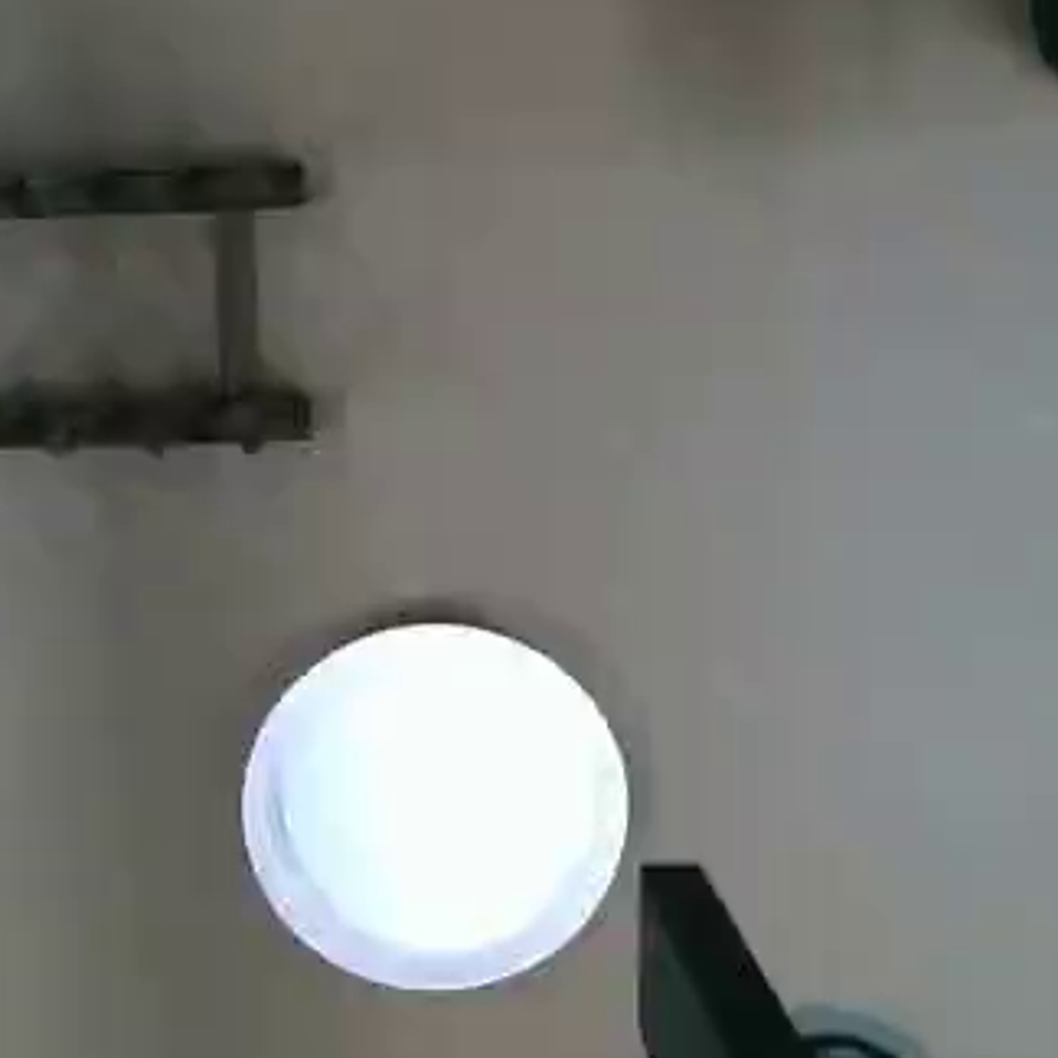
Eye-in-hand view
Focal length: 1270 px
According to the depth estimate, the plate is 62.3 centimeters from the camera.
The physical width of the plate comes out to 18.8 centimeters.
